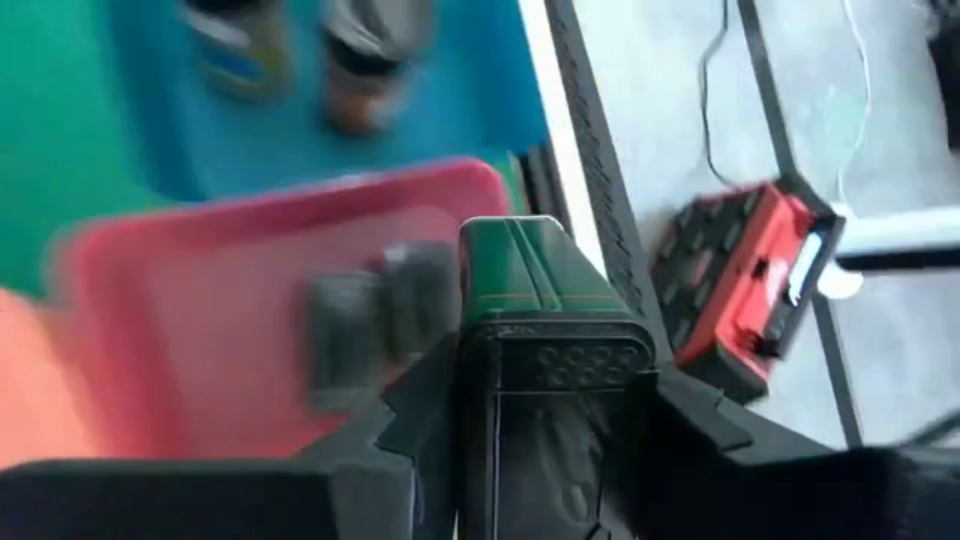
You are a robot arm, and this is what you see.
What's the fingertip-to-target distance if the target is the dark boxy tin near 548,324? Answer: 3.5 centimetres.
